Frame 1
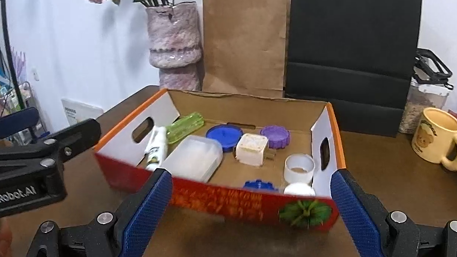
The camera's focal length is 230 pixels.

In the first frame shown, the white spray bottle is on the left.
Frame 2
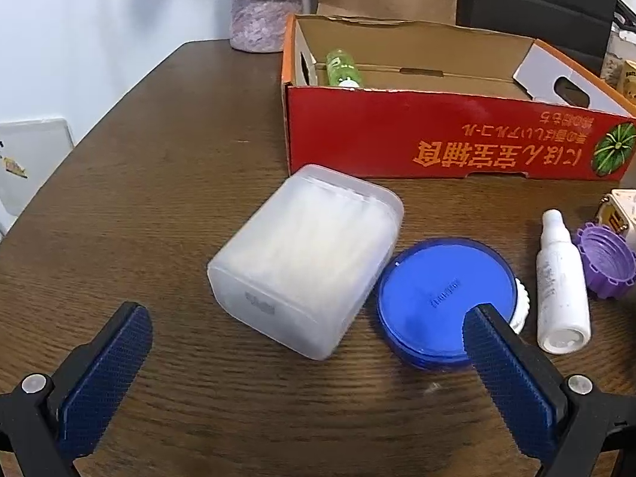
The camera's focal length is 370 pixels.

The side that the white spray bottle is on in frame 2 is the right.
